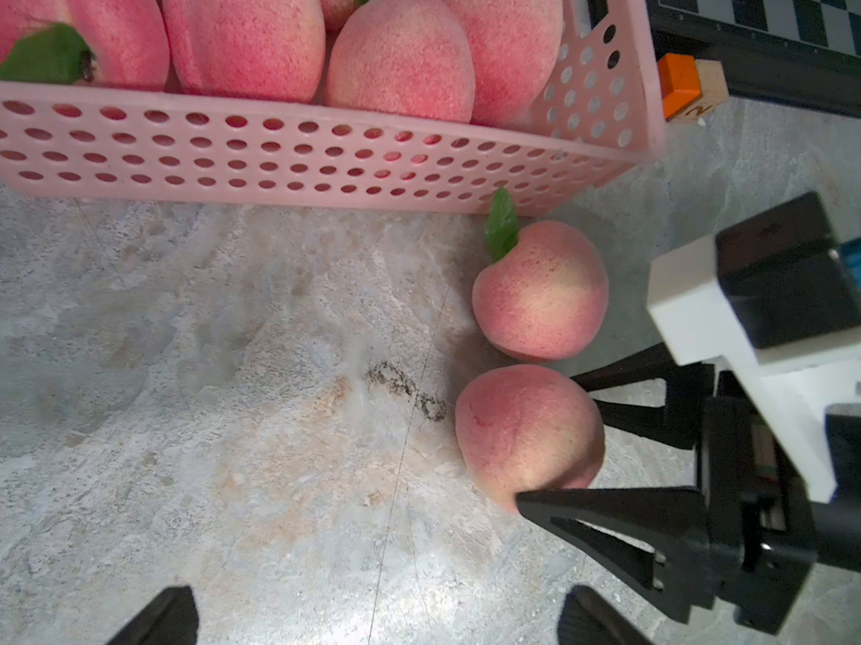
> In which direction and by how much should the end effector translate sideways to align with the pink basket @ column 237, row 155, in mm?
Close to 59 mm left.
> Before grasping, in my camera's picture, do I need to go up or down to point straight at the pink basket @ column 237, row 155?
Up from the camera's view.
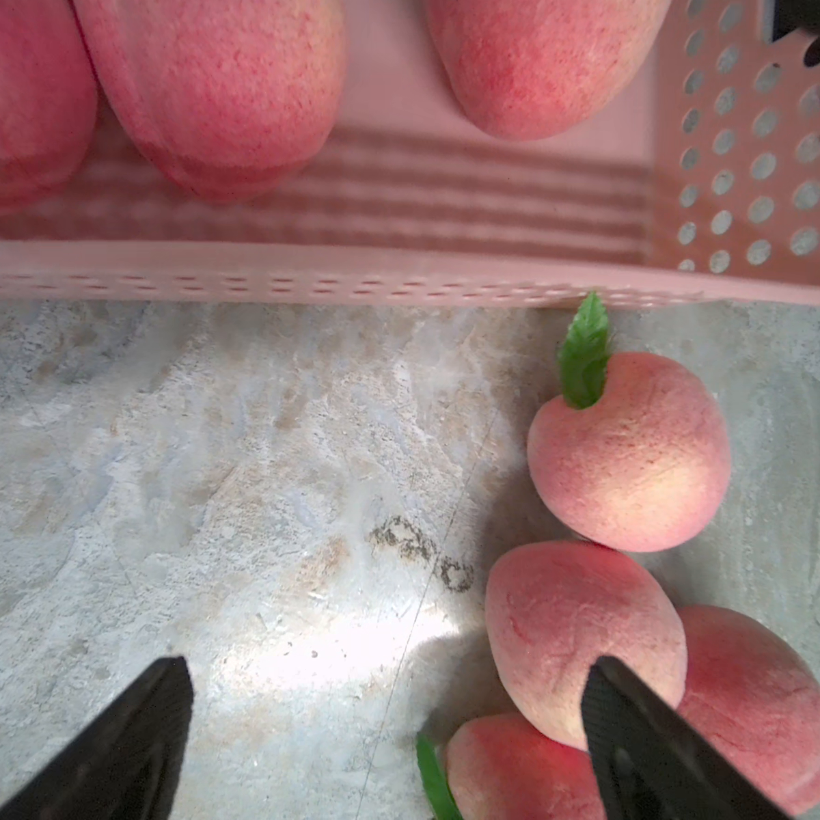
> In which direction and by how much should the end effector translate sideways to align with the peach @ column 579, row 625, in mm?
Close to 71 mm right.
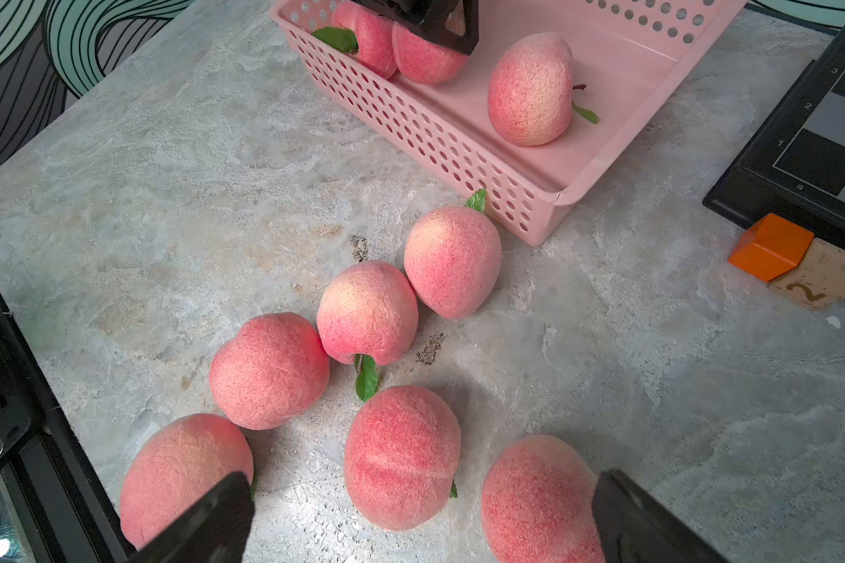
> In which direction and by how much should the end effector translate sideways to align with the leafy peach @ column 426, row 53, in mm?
Close to 8 mm right.
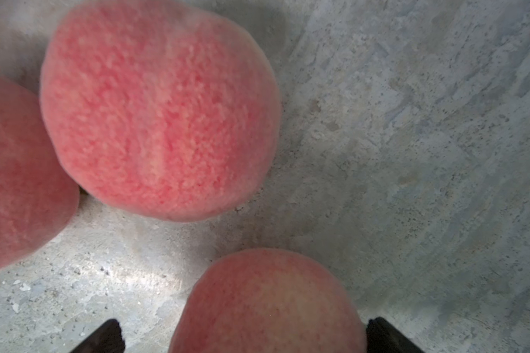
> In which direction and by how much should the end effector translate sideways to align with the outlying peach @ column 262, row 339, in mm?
Close to 7 mm right.
